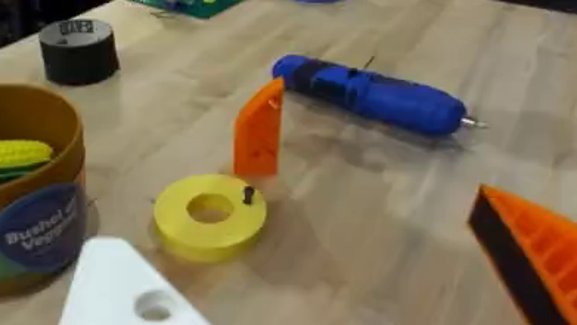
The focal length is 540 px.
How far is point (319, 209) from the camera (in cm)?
44.8
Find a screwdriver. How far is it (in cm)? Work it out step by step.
Position in the image: (393, 101)
Edge pixels: (275, 65), (480, 126)
Size in pixels = √((480 - 275)² + (126 - 65)²) = 214 px
Physical size ≈ 22.3 cm
Depth = focal length · physical size / size in pixels = 540 · 22.3 / 214 = 56.3 cm
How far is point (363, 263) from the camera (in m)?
0.398
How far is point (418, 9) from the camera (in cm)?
83.4
